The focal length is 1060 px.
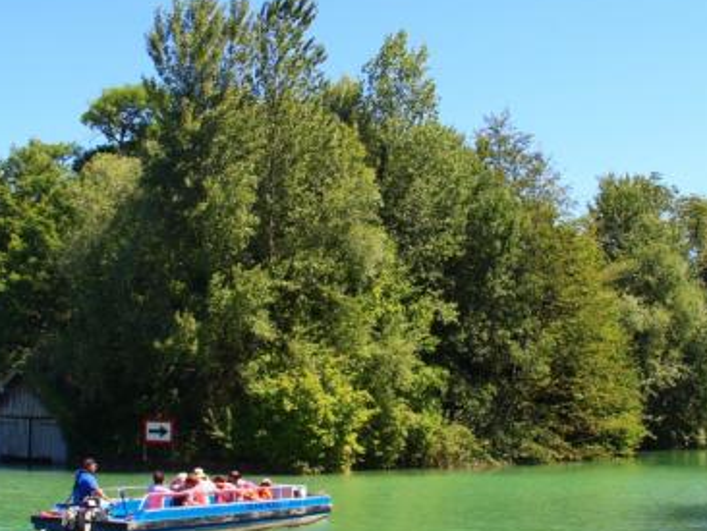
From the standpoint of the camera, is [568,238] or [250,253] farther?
[568,238]

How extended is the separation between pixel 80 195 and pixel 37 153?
650 inches

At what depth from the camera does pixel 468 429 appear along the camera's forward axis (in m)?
52.4

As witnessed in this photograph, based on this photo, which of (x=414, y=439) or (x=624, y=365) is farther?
(x=624, y=365)

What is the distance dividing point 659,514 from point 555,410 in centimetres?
2889

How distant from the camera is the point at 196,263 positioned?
1685 inches

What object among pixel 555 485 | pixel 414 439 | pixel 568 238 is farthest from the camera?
pixel 568 238

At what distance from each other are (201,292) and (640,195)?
45844 millimetres

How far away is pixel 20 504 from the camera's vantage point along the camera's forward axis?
97.9 ft

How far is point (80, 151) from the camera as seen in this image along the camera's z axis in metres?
71.3

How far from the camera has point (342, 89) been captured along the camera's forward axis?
55.9m

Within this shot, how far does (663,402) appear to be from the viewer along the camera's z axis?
7446 centimetres

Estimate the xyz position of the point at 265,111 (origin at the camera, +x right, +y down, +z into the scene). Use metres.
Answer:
(-3.78, -6.64, 45.61)

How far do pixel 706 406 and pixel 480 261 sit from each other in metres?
29.0

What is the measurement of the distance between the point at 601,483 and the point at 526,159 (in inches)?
1047

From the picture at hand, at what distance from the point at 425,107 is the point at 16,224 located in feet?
78.6

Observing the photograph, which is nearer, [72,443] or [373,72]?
[72,443]

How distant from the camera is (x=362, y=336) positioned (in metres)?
45.2

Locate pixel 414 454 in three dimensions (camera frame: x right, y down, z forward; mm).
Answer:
(2857, 8889, 49675)

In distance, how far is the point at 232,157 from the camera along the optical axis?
4317cm

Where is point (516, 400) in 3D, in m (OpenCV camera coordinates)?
(8.71, 7.21, 56.50)

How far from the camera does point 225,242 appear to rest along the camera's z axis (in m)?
42.5

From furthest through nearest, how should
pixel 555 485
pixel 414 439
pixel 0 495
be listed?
pixel 414 439
pixel 555 485
pixel 0 495
